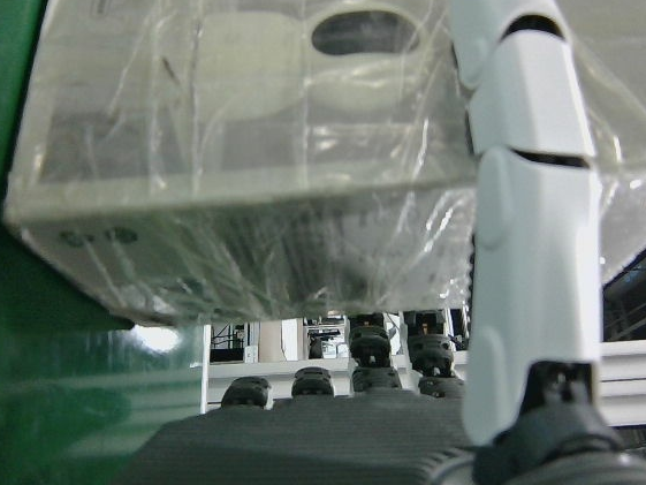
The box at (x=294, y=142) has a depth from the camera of 5 inches.
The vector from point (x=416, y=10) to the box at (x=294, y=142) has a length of 2 inches.
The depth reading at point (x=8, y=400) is 5 inches.
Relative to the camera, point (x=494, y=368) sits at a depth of 3 inches.
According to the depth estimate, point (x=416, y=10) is 6 inches from the camera.
